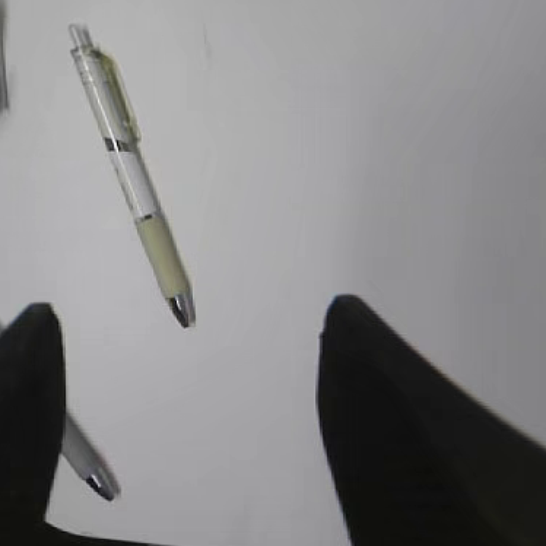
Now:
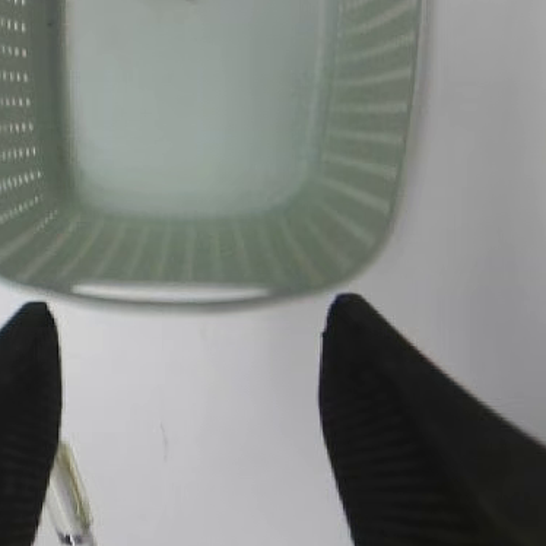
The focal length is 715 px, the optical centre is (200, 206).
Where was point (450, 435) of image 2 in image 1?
on the gripper
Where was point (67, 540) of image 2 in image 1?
[114, 138]
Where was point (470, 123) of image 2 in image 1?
out of view
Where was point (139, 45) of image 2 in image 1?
out of view
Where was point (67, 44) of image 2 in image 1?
out of view
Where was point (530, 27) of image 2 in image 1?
out of view
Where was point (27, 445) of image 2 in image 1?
on the gripper
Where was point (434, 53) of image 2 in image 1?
out of view
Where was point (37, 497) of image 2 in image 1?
on the gripper
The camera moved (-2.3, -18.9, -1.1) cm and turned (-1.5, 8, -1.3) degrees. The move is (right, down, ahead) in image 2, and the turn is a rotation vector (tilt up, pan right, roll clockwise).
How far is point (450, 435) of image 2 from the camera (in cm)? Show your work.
Same point in image 1: it moves with the camera, so can't triangulate
Depth by eye ≈ 7.9 cm
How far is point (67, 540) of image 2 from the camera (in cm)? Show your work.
Same point in image 1: (114, 138)
Lens distortion: small
Without the rotation = (114, 138) rotated by (1.5, -8, 1.3) degrees = (12, 114)
Shift in y = 114 - 540 = -426 px
Pixels from centre = 114 - 206 = -92 px
Depth = (focal length × move down - pixels from centre × move ahead) / shift = (715 × (-18.9) - (-92) × (-1.1)) / (-426) = (-13513.5 - 101.2) / (-426) = -13614.7 / (-426) = 32.0 cm
